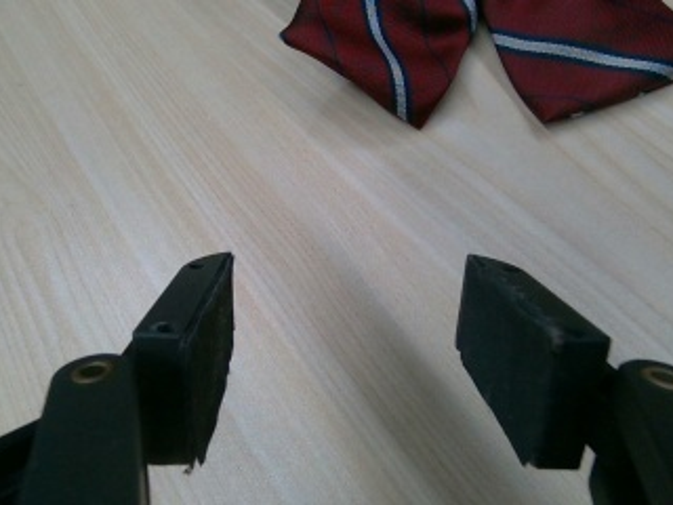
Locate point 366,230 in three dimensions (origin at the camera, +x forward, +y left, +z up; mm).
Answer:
(163, -10, 8)

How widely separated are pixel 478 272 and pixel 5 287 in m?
0.183

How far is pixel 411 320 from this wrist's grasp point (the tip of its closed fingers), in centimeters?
4.7

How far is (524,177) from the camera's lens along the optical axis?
0.162 meters

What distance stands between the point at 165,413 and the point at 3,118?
21.4 centimetres

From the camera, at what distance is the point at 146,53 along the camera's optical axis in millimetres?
207

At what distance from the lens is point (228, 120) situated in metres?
0.187

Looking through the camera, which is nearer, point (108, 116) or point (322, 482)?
point (322, 482)

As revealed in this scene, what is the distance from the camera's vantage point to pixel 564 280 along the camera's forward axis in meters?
0.149

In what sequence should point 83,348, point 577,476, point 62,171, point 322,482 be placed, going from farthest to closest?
1. point 62,171
2. point 83,348
3. point 322,482
4. point 577,476

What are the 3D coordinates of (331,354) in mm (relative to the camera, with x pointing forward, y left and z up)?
(150, 2, -33)

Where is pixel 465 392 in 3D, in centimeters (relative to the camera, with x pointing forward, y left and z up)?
(14.1, -3.9, -4.2)

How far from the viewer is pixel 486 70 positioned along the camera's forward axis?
17.8cm

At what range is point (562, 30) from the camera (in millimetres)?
165

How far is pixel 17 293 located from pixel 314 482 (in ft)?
0.451

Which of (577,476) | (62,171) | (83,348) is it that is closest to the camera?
(577,476)

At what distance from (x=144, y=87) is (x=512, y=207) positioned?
0.535 feet

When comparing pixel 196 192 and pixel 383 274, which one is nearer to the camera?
pixel 383 274

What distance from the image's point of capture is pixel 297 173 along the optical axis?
0.174 meters

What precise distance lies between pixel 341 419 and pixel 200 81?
0.497 feet

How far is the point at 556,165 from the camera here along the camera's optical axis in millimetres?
162

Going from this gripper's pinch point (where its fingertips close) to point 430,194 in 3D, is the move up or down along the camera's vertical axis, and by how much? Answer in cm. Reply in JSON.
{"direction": "up", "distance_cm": 2.7}

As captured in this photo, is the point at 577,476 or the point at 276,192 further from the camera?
the point at 276,192

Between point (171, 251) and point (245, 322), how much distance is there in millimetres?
42

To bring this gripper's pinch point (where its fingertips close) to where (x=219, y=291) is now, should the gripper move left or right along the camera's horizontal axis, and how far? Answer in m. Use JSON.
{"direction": "left", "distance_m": 0.022}

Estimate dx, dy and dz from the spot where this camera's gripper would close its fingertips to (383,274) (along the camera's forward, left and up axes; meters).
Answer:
(0.044, -0.015, -0.001)

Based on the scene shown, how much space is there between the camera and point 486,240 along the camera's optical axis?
0.156 m
